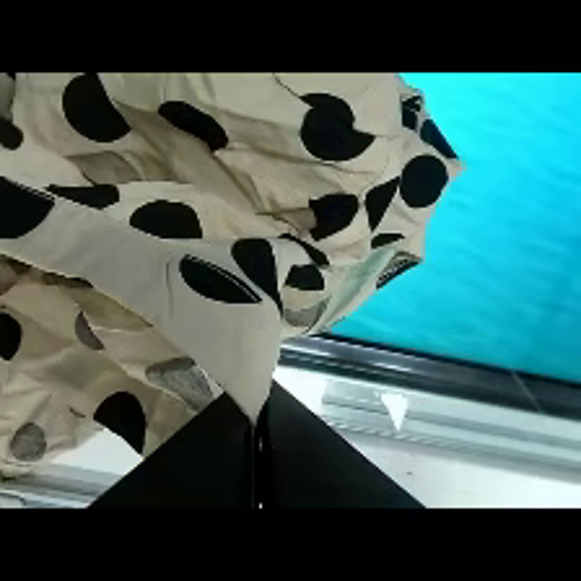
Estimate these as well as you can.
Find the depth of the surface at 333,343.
15.3 in
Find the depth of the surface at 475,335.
15.2 in
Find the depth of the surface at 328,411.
16.0 in
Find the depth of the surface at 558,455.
16.4 in
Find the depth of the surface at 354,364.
15.5 in
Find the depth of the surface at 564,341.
15.1 in
